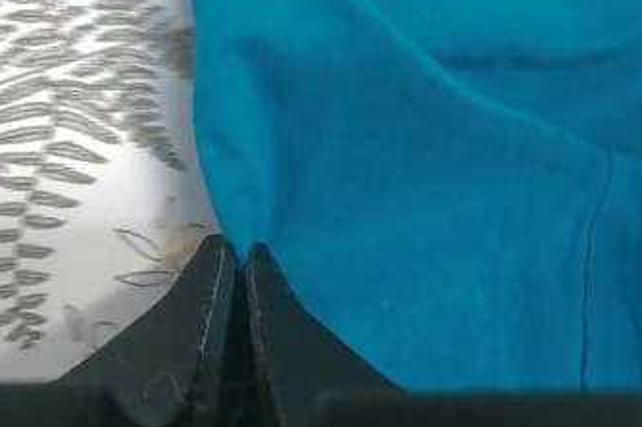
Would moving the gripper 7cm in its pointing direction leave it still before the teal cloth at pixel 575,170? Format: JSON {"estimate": false}
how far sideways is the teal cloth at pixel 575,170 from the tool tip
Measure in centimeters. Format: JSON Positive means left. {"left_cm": -8}
